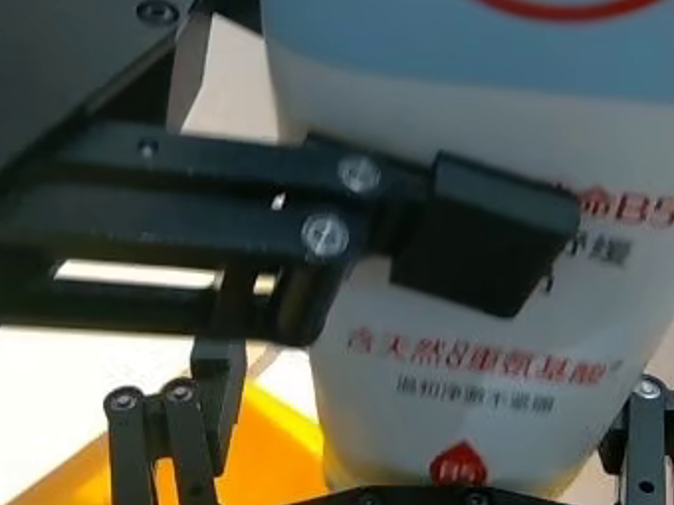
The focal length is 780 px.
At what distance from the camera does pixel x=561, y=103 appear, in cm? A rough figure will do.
9
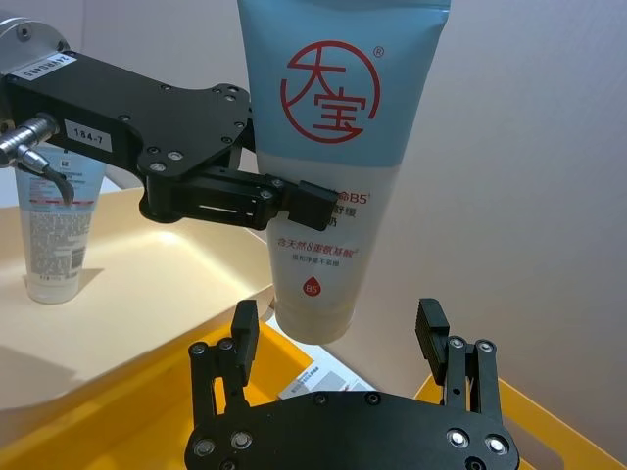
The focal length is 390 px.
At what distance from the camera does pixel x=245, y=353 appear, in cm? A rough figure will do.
15
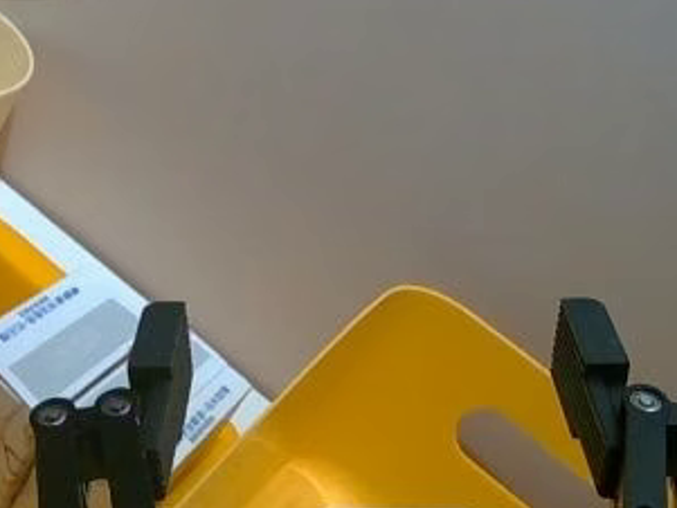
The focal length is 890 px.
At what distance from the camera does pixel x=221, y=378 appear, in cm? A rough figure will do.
30
